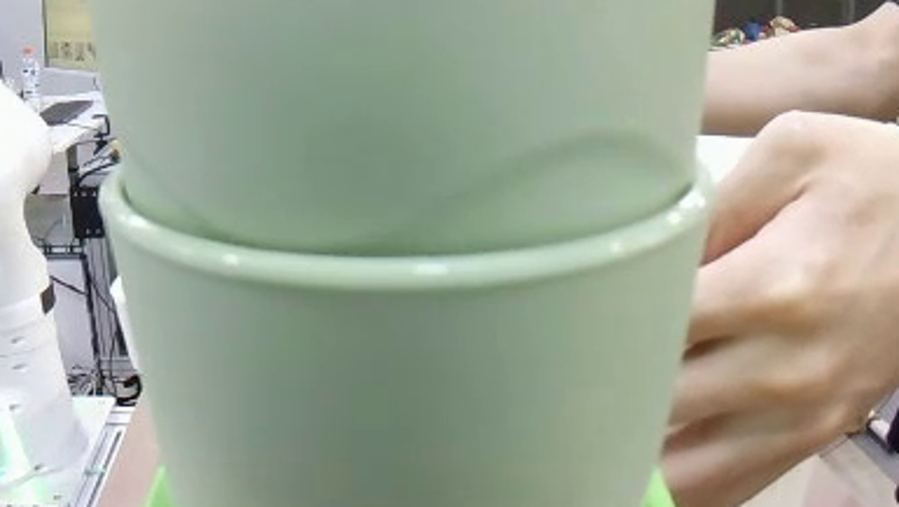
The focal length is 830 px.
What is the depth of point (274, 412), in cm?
7.8
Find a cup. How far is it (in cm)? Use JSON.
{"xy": [412, 445], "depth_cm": 7.6}
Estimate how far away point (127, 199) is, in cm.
8.2
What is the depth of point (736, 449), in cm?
21.0
